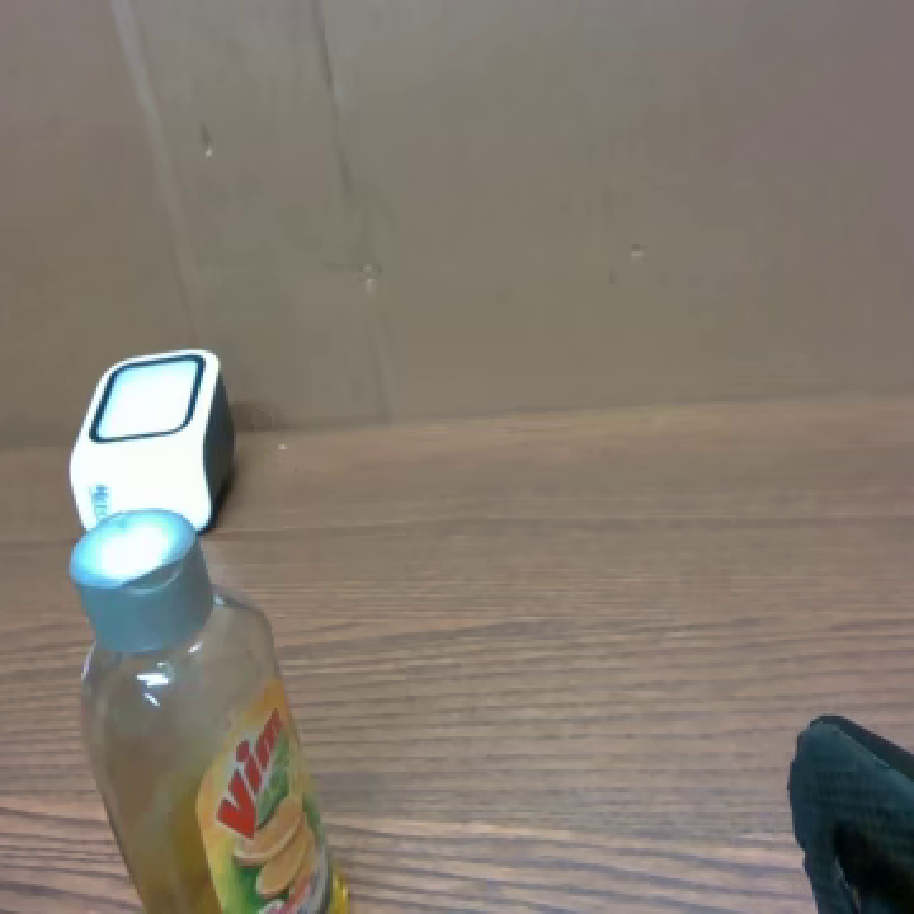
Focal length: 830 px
Question: Do we move right or left to line up with the yellow dish-soap bottle?
Answer: left

Question: Forward distance along the tool axis, fingertips to the yellow dish-soap bottle? A rough figure will do.
Answer: roughly 9 centimeters

